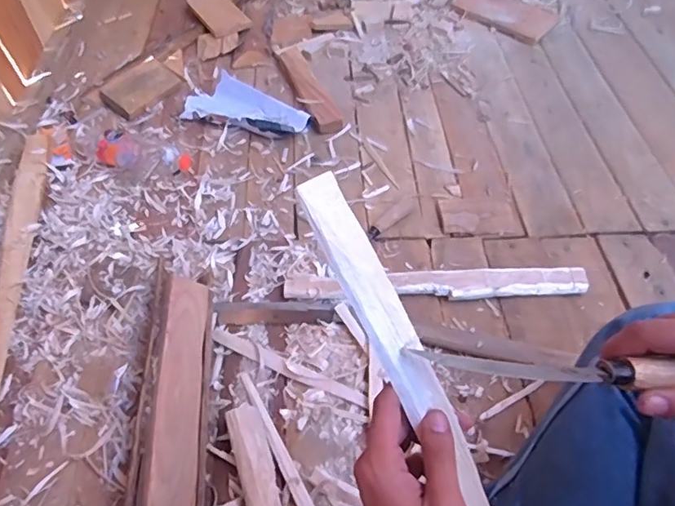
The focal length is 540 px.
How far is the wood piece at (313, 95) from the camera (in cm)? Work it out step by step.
Opposite edges: (281, 49), (335, 132)
True span: about 20.9 cm
Span in the image = sqrt((335 - 281)^2 + (132 - 49)^2) = 99 px
Depth = focal length * true span / span in the image = 540 * 20.9 / 99 = 114.0 cm
